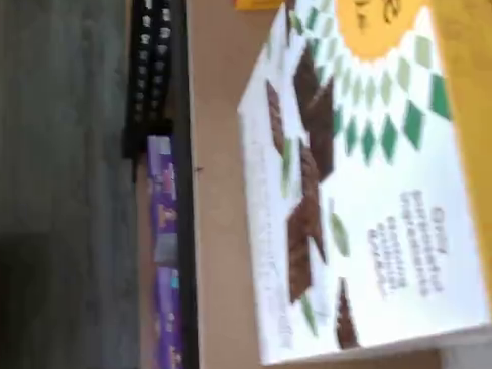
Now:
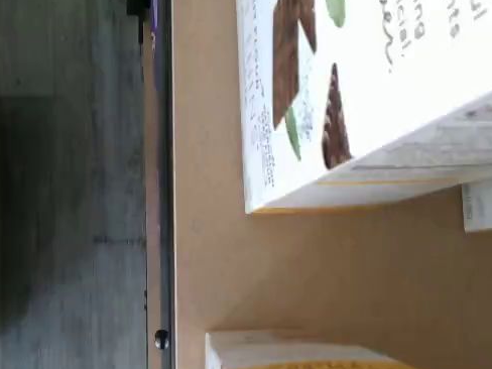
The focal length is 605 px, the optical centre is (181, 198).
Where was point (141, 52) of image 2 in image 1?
[135, 190]
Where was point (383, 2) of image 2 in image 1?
[377, 255]
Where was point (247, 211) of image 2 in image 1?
[263, 363]
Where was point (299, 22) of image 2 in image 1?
[311, 238]
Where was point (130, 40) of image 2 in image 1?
[124, 180]
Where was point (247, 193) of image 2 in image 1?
[264, 348]
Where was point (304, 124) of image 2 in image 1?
[320, 311]
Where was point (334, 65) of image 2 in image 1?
[342, 278]
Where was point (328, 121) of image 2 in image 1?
[339, 316]
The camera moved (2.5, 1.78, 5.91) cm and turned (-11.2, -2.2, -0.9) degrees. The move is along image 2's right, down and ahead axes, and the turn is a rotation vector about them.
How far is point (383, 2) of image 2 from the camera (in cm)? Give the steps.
Same point in image 1: (377, 255)
Lens distortion: small
With the camera's turn undone = (377, 255) rotated by (11.2, 2.2, 0.9) degrees = (403, 140)
Shift in y = 140 - 2 = 138 px
Pixels from centre = 140 - 198 = -58 px
Depth = (focal length · move down - pixels from centre · move ahead) / shift = (605 · 1.78 - (-58) · 5.91) / 138 = (1076.9 - (-342.78)) / 138 = 1419.68 / 138 = 10.3 cm
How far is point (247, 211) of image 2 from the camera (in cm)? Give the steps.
Same point in image 1: (263, 363)
Lens distortion: small
With the camera's turn undone = (263, 363) rotated by (11.2, 2.2, 0.9) degrees = (282, 243)
Shift in x = 282 - 247 = 35 px
Pixels from centre = 282 - 181 = 101 px
Depth = (focal length · move right - pixels from centre · move ahead) / shift = (605 · 2.5 - 101 · 5.91) / 35 = (1512.5 - 596.91) / 35 = 915.59 / 35 = 26.2 cm
